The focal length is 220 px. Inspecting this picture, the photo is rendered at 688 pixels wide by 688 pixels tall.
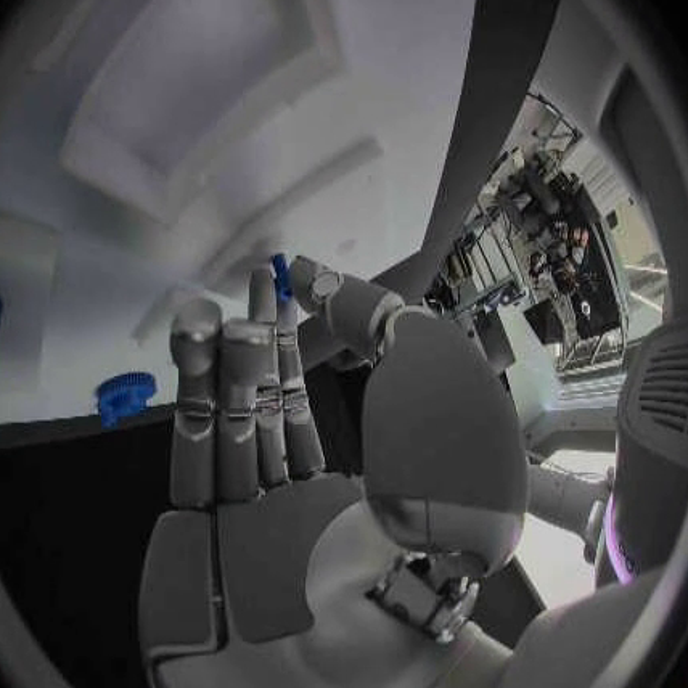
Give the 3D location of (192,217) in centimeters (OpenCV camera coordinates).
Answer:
(-6.4, -4.4, 7.2)

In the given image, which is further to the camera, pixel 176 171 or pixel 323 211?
pixel 323 211

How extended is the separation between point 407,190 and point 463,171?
0.06 m

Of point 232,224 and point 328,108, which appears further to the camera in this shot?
point 232,224

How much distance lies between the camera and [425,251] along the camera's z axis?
256 mm

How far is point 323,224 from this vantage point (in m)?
0.12

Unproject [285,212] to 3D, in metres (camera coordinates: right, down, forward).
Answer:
(-0.028, -0.051, 0.094)

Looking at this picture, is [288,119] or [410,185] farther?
[410,185]

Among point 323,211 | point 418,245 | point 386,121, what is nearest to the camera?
point 386,121

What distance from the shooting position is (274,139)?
0.06 m

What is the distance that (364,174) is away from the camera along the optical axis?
98 mm

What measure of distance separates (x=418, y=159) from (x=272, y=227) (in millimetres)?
90

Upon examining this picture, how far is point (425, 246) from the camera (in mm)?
243

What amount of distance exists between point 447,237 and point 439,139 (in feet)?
0.55

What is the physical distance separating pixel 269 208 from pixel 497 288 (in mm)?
1426

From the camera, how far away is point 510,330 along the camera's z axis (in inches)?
104.66

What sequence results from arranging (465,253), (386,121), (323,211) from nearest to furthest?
1. (386,121)
2. (323,211)
3. (465,253)

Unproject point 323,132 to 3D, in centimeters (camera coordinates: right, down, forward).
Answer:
(-0.7, -6.8, 7.1)

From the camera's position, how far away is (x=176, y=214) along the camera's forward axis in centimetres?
6.6

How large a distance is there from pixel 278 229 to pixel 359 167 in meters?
0.05

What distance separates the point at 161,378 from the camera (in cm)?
17.5

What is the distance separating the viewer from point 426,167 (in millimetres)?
116
